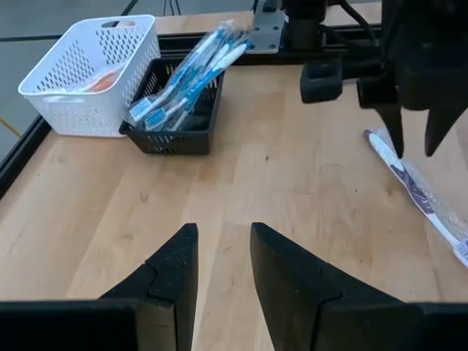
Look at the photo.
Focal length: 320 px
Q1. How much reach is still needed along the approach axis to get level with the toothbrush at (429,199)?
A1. approx. 17.8 cm

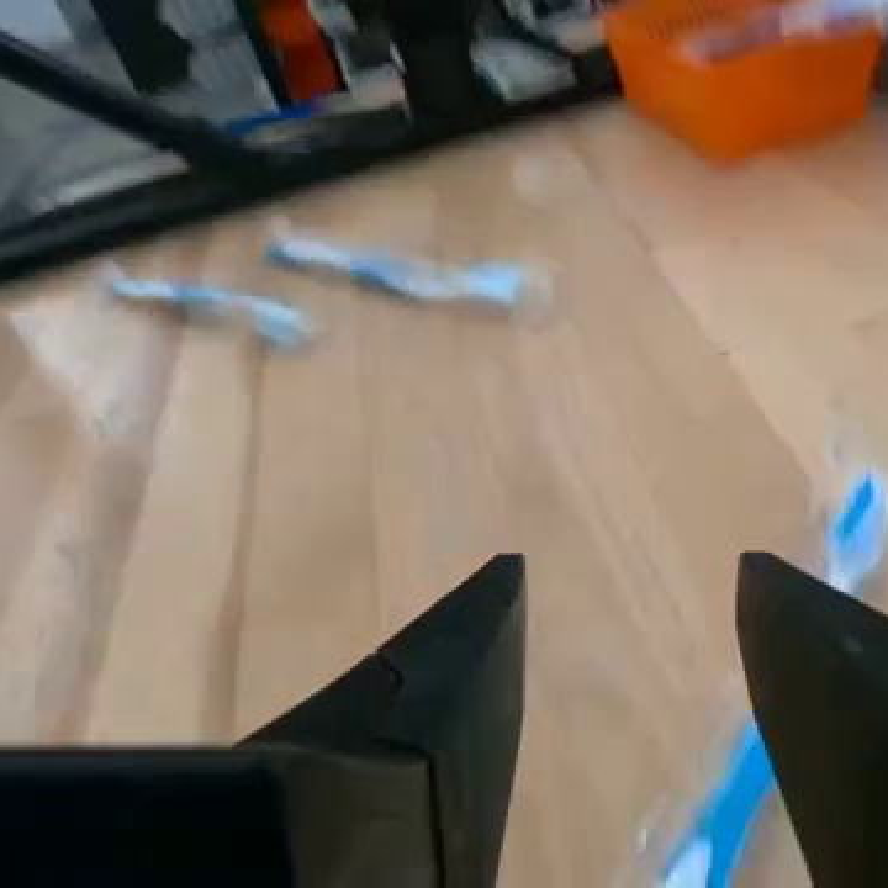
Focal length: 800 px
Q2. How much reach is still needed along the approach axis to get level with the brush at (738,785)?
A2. approx. 4.8 cm

